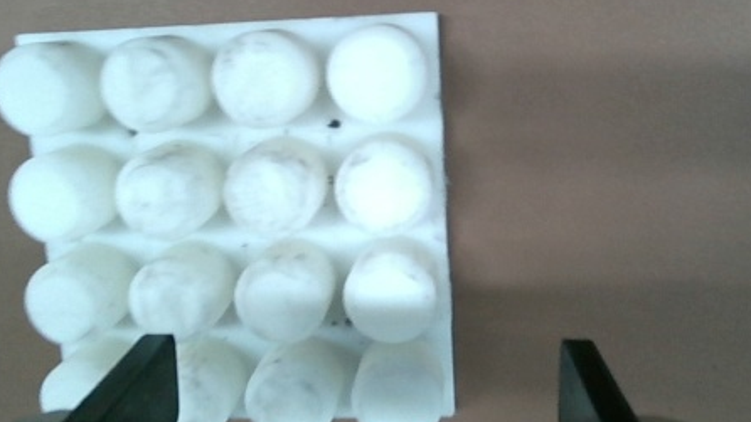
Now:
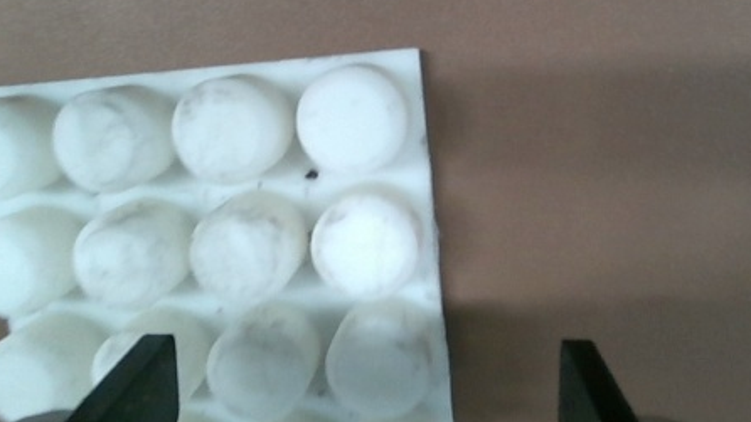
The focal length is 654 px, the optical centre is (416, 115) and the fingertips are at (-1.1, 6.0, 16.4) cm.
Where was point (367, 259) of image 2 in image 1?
[386, 198]
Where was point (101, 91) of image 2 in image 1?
[147, 39]
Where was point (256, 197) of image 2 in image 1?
[285, 142]
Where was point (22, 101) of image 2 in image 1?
[72, 46]
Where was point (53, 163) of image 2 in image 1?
[99, 104]
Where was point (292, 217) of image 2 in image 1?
[317, 161]
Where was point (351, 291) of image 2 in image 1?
[369, 228]
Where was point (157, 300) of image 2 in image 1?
[190, 232]
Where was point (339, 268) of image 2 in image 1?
[360, 206]
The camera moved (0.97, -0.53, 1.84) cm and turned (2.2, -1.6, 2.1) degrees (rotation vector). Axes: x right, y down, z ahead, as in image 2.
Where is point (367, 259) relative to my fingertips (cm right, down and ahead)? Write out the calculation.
Match in image 1: (386, 198)
Lens distortion: small
Without the rotation = (386, 198) rotated by (-2.2, 1.6, -2.1) degrees = (408, 224)
Shift in x = 408 − 367 = 41 px
Pixels from centre = 408 − 416 = -8 px
Depth = (focal length × move right − pixels from centre × move ahead) / shift = (654 × 0.97 − (-8) × 1.84) / 41 = (634.38 − (-14.72)) / 41 = 649.1 / 41 = 15.8 cm
Right of the camera = (x − centre x) × depth / focal length = (367 − 416) × 15.8 / 654 = -1.2 cm
Down from the camera = (y − centre y) × depth / focal length = (259 − 115) × 15.8 / 654 = 3.5 cm
Offset = (right, down, depth) − fingertips = (-1.2, 3.5, 15.8) − (-1.1, 6.0, 16.4) = (-0.1, -2.5, -0.6) cm
Between the fingers? no
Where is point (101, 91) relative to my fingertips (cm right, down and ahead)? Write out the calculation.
Match in image 1: (147, 39)
Lens distortion: small
Without the rotation = (147, 39) rotated by (-2.2, 1.6, -2.1) degrees = (167, 74)
Shift in x = 167 − 101 = 66 px
Pixels from centre = 167 − 416 = -249 px
Depth = (focal length × move right − pixels from centre × move ahead) / shift = (654 × 0.97 − (-249) × 1.84) / 66 = (634.38 − (-458.16)) / 66 = 1092.54 / 66 = 16.6 cm
Right of the camera = (x − centre x) × depth / focal length = (101 − 416) × 16.6 / 654 = -8.0 cm
Down from the camera = (y − centre y) × depth / focal length = (91 − 115) × 16.6 / 654 = -0.6 cm
Offset = (right, down, depth) − fingertips = (-8.0, -0.6, 16.6) − (-1.1, 6.0, 16.4) = (-6.9, -6.6, 0.2) cm
Between the fingers? no
